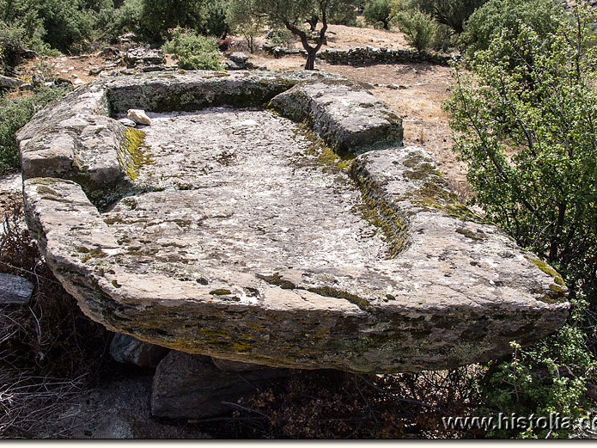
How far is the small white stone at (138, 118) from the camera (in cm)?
490.2
